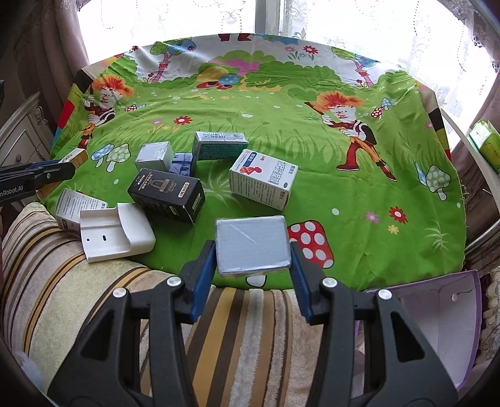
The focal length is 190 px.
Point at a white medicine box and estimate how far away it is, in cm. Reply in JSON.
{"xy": [264, 178], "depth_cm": 19.9}
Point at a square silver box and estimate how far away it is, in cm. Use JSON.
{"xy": [252, 246], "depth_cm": 10.8}
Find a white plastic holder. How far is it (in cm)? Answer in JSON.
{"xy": [116, 232], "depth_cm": 17.5}
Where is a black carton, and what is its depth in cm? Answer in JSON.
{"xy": [167, 195], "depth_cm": 18.5}
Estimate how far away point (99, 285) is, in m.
0.105
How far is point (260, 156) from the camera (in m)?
0.218
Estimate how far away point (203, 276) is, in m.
0.084
